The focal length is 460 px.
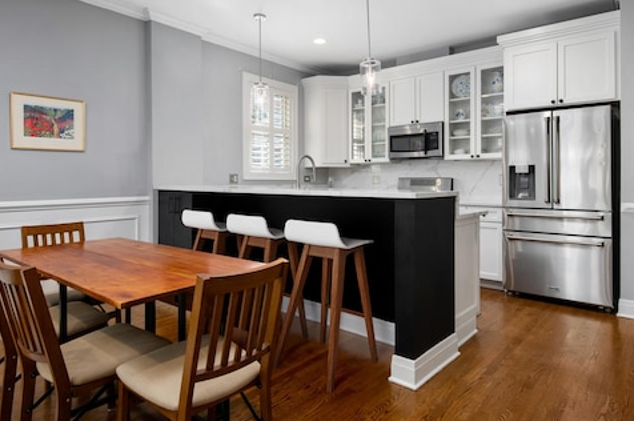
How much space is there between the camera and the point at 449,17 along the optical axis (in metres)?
4.41

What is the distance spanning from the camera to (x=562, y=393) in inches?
93.8

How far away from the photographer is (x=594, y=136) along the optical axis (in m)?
3.83

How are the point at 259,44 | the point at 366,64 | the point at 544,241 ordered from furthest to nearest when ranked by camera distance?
1. the point at 259,44
2. the point at 544,241
3. the point at 366,64

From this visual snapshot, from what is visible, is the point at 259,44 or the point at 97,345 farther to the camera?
the point at 259,44

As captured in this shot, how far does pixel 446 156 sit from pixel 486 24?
4.59 ft

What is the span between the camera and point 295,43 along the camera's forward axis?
5182 mm

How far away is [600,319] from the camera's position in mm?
3674

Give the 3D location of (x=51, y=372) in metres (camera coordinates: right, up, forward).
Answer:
(-0.88, -0.54, 1.52)

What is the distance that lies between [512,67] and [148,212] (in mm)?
3752

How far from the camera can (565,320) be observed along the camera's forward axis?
12.0 feet

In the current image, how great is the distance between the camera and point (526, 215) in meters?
4.23

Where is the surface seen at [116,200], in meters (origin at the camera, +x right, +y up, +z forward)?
(-1.80, 0.09, 4.13)

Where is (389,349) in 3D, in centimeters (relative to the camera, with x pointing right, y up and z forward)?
(48, -92, 300)

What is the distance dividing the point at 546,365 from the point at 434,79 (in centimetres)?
345

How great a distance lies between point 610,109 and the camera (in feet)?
12.4

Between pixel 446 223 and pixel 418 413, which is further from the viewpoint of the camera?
pixel 446 223

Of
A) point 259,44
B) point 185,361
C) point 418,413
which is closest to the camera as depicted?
point 185,361

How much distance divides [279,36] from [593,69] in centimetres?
304

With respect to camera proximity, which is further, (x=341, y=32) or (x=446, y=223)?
(x=341, y=32)

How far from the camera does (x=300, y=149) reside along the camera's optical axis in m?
6.10

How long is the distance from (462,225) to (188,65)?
319 cm

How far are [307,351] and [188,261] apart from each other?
1.15 meters
